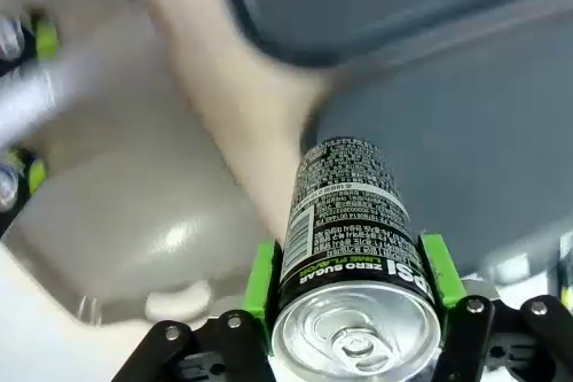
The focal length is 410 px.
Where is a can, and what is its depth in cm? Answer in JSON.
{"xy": [358, 326], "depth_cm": 11.0}
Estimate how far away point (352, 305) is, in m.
0.107
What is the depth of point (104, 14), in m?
0.253
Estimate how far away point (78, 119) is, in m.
0.291
